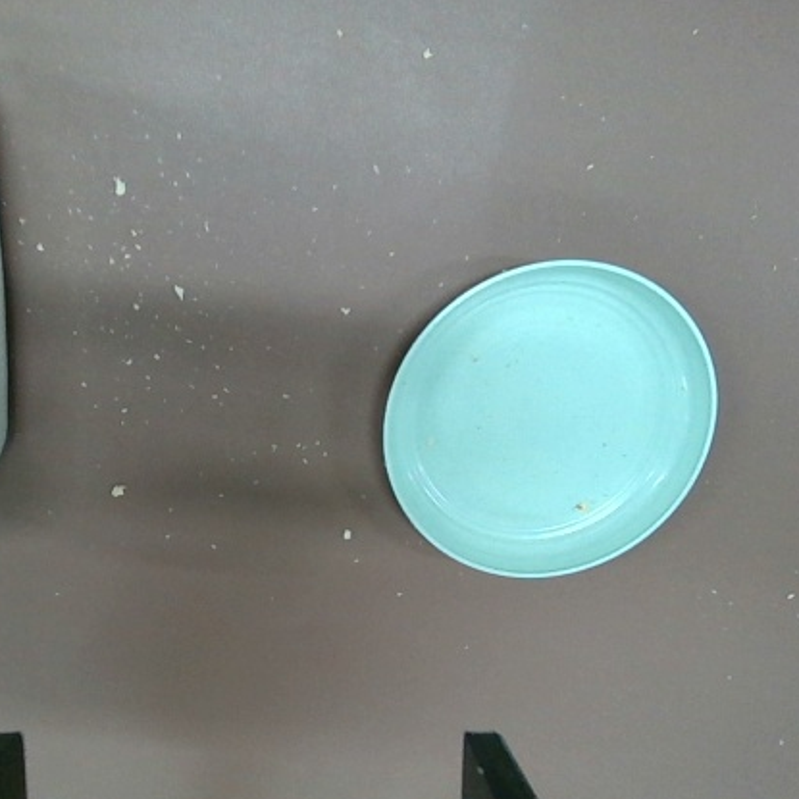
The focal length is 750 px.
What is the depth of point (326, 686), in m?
0.541
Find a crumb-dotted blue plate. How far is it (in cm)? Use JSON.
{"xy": [549, 411], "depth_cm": 46.3}
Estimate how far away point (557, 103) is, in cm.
40.4
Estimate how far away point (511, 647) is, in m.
0.530
